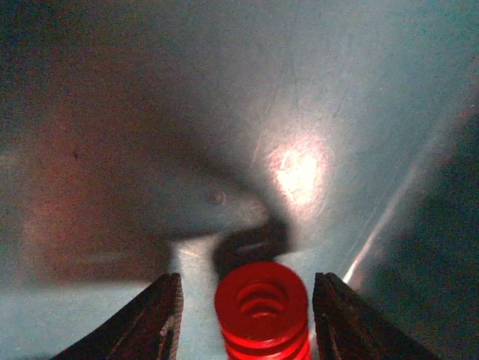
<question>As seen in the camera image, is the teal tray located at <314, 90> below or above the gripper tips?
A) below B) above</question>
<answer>B) above</answer>
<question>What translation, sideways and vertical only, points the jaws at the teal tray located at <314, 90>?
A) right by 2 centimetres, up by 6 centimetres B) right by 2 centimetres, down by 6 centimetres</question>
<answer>A) right by 2 centimetres, up by 6 centimetres</answer>
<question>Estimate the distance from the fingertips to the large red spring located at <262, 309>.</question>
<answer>1 centimetre</answer>
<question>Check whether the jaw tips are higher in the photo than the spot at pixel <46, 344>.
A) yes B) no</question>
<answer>A) yes</answer>
